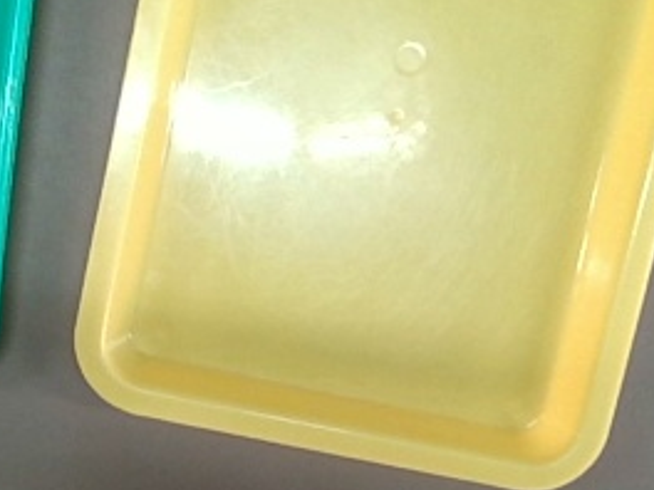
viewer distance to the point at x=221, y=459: 0.484 m
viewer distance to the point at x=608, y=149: 0.496 m
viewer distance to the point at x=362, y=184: 0.485 m
